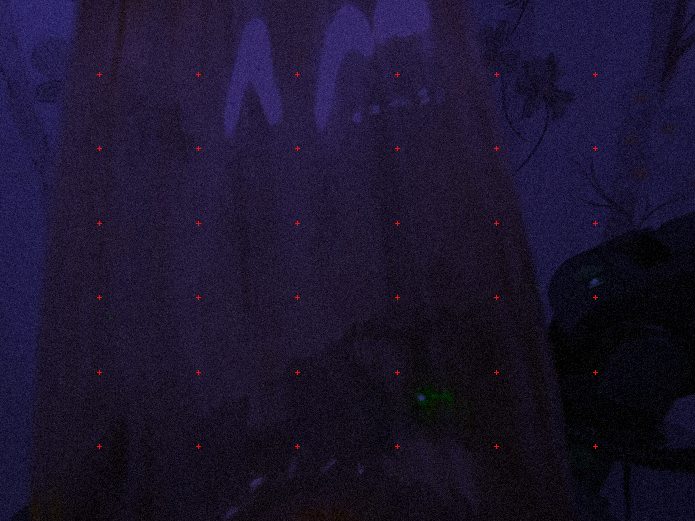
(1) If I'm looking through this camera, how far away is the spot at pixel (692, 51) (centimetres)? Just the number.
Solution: 49.3
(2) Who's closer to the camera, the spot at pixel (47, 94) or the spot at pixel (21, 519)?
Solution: spot at pixel (21, 519)
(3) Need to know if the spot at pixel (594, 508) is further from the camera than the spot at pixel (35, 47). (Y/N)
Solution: N.
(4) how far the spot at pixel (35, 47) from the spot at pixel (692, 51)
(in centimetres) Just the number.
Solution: 83.3
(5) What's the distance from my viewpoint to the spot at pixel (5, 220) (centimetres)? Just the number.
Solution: 41.1
